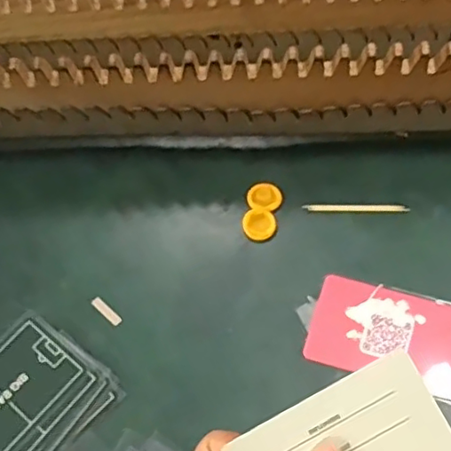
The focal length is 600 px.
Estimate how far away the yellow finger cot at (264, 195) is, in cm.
37.9
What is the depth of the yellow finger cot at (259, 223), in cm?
37.2
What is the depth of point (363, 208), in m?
0.37
